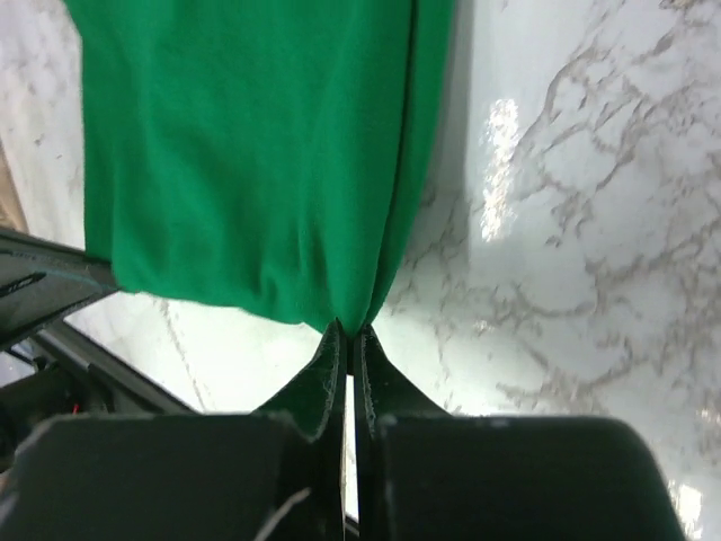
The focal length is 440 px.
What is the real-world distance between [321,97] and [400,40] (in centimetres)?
3.6

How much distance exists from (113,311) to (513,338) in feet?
1.077

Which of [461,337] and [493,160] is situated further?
[461,337]

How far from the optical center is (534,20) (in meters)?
0.112

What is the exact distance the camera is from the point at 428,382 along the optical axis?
0.171m

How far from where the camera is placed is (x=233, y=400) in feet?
0.901

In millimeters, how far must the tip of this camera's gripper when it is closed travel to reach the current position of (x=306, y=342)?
67

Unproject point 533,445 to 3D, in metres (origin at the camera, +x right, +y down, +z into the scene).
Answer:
(0.013, 0.013, 0.032)

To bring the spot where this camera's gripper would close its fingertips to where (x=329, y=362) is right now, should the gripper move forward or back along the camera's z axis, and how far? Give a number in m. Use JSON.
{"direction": "back", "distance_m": 0.044}

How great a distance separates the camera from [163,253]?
0.685ft

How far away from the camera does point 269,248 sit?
184 mm

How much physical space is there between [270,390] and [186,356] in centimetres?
8.7

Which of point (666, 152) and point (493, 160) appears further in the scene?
point (493, 160)

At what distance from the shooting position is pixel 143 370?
354 mm

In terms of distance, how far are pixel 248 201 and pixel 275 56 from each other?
0.058 meters

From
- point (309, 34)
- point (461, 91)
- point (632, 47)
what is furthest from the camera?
point (309, 34)

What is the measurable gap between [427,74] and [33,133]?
14.14 inches

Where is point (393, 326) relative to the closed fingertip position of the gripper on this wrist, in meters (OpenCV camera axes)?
(0.016, 0.001, 0.024)

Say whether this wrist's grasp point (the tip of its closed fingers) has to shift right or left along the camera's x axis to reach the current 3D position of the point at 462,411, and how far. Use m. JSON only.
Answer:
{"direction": "right", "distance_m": 0.041}

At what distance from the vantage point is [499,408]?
15.5cm

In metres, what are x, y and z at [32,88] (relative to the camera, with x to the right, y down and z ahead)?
(-0.242, -0.136, 0.323)

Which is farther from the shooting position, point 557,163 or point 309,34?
point 309,34

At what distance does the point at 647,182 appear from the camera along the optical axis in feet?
0.353

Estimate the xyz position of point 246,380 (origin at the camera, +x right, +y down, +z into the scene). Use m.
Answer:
(-0.066, 0.064, 0.257)

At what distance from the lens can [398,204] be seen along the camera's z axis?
14.3cm

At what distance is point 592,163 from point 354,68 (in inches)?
2.87

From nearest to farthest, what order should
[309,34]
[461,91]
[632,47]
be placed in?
[632,47]
[461,91]
[309,34]
